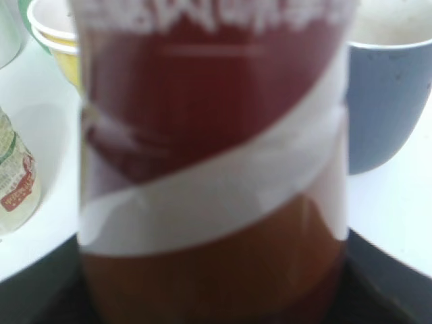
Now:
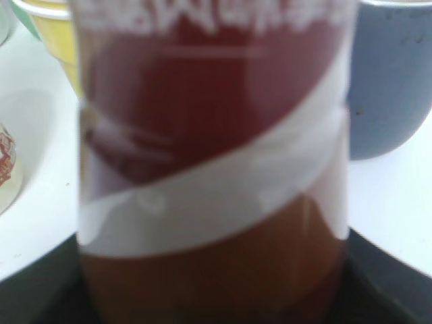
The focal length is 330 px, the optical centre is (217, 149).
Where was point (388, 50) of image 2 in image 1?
[370, 85]
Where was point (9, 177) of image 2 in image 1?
[30, 191]
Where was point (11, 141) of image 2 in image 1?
[32, 159]
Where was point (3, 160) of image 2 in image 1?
[25, 178]
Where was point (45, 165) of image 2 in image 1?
[60, 179]
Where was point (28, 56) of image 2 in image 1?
[40, 71]
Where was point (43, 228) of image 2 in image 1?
[61, 238]
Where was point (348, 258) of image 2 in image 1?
on the gripper
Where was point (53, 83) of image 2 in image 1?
[65, 98]
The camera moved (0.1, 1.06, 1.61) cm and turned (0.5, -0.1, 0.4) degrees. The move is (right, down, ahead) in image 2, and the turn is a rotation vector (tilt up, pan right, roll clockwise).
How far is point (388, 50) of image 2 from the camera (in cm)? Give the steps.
Match in image 1: (370, 85)
Lens distortion: small
Corrected for the turn = (370, 85) rotated by (-0.5, 0.1, -0.4) degrees = (370, 87)
Shift in y = 87 − 50 = 37 px
Pixels from centre = 87 − 149 = -62 px
Depth = (focal length × move down − pixels from centre × move ahead) / shift = (330 × 1.06 − (-62) × 1.61) / 37 = (349.8 − (-99.82)) / 37 = 449.62 / 37 = 12.2 cm
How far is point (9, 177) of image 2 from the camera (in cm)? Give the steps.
Match in image 1: (30, 191)
Lens distortion: small
Corrected for the turn = (30, 191) rotated by (-0.5, 0.1, -0.4) degrees = (31, 195)
Shift in x = 31 − 9 = 22 px
Pixels from centre = 31 − 217 = -186 px
Depth = (focal length × move right − pixels from centre × move ahead) / shift = (330 × 0.1 − (-186) × 1.61) / 22 = (33 − (-299.46)) / 22 = 332.46 / 22 = 15.1 cm
